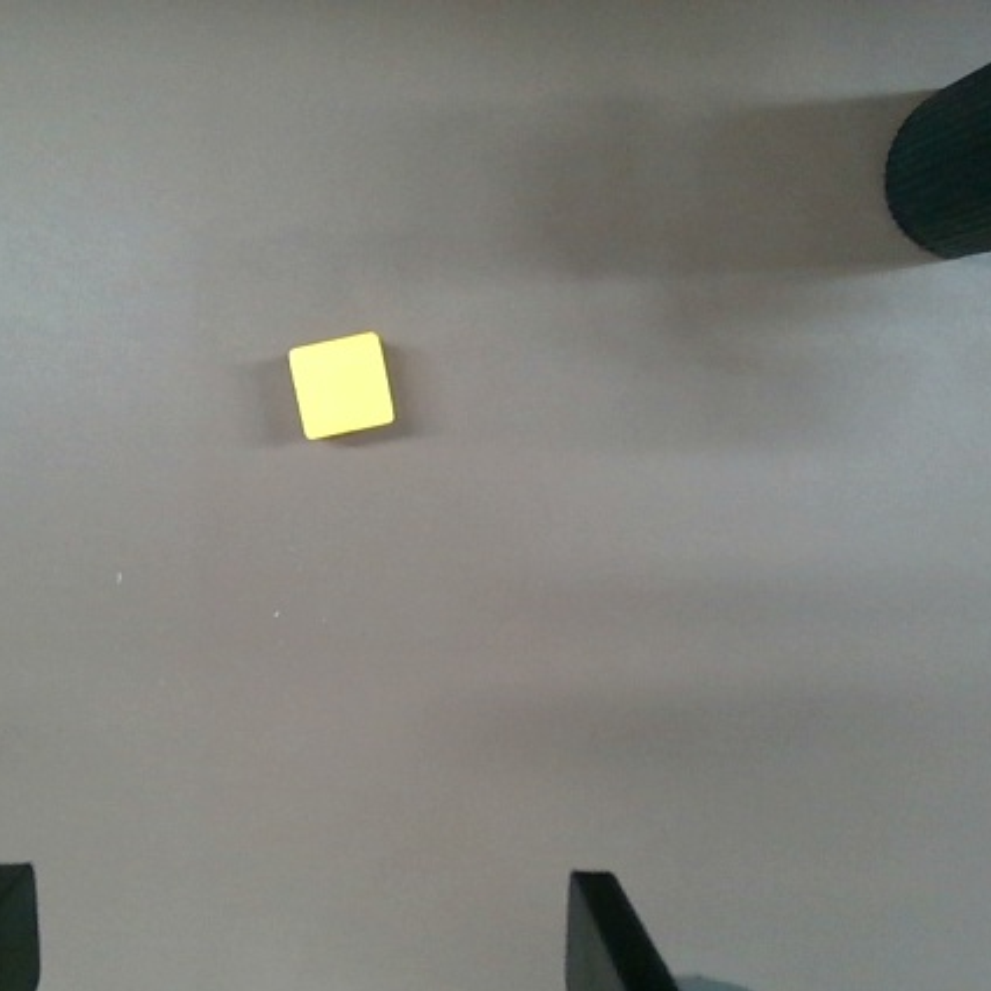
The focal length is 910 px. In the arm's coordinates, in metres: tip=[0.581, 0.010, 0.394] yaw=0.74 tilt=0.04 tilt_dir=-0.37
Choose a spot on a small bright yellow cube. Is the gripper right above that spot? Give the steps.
Small bright yellow cube: pixel (342, 384)
Where the gripper would land: (335, 565)
Offset right in the picture ≈ 0.006 m
Offset up in the picture ≈ 0.106 m
Picture right, in the arm's axes = (cos(yaw), sin(yaw)) = (cos(0.74), sin(0.74)) = (0.738, 0.674)
Picture up, in the arm's axes = (-sin(yaw), cos(yaw)) = (-0.674, 0.738)
Move = offset right * picture right + offset up * picture up = 0.006 * (0.738, 0.674) + 0.106 * (-0.674, 0.738) = (-0.067, 0.082) m
New position = tip + move = (0.581, 0.010) + (-0.067, 0.082) = (0.514, 0.092) m
Distance to move = sqrt((-0.067)^2 + 0.082^2) = 0.106 m
Lined up (within 0.02 m)? 0.106 >= 0.02, so no
